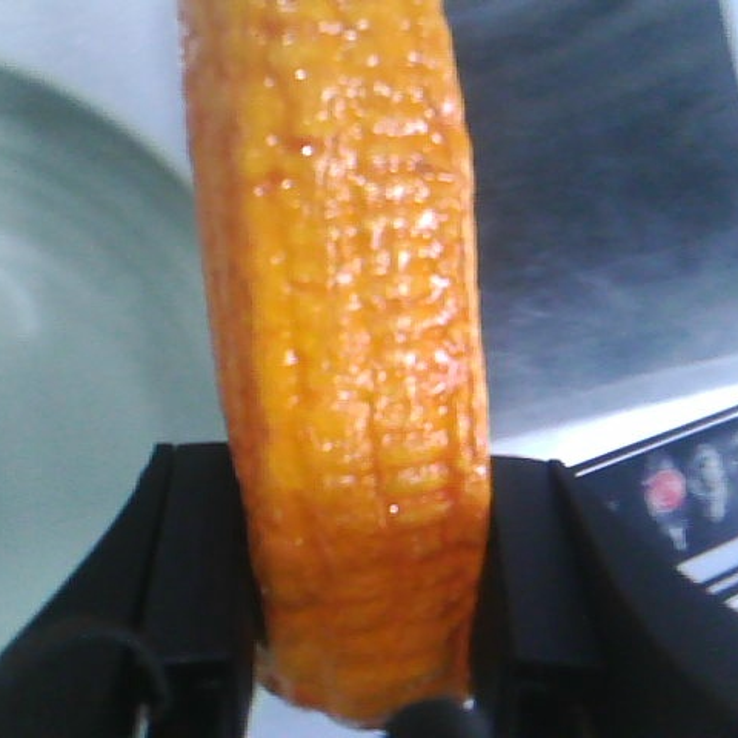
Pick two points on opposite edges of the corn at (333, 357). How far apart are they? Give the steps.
True size ≈ 3.3 cm
Edges: (219, 367), (481, 346)
Apparent size = √((481 - 219)² + (367 - 346)²) = 263 px
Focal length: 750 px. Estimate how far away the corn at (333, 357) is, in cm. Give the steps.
Distance = focal length · true size / apparent size = 750 · 3.3 / 263 = 9.4 cm
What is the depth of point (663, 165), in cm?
20.7
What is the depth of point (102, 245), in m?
0.188
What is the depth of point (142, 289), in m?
0.190
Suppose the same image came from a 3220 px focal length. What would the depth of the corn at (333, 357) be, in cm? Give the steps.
Distance = focal length · true size / apparent size = 3220 · 3.3 / 263 = 40.4 cm
